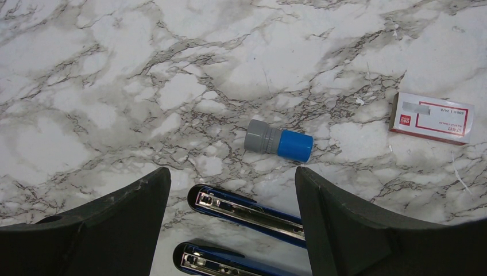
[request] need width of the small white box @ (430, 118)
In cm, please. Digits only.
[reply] 4.1
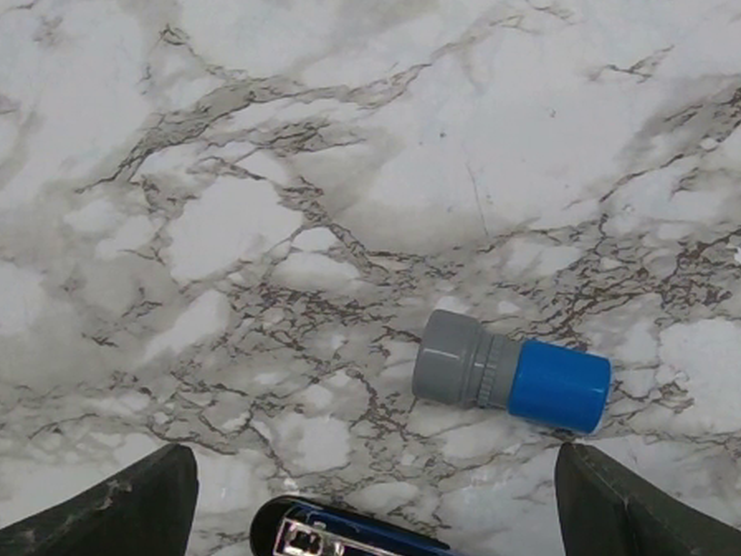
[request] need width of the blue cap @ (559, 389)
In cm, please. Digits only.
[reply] 3.0
